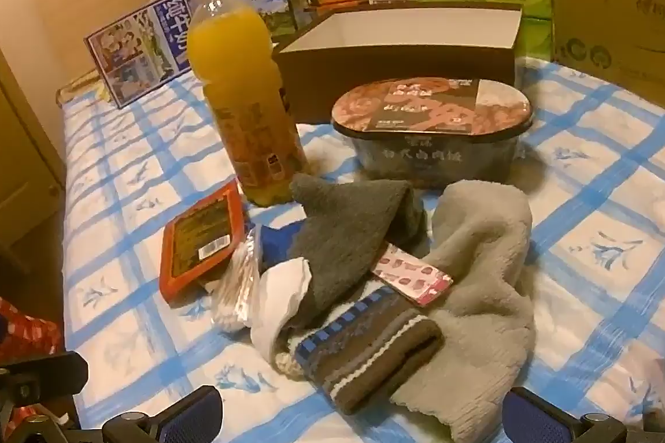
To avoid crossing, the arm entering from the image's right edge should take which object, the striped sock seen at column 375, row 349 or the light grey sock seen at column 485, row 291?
the light grey sock

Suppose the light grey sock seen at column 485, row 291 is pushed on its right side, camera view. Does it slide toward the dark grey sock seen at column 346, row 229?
yes

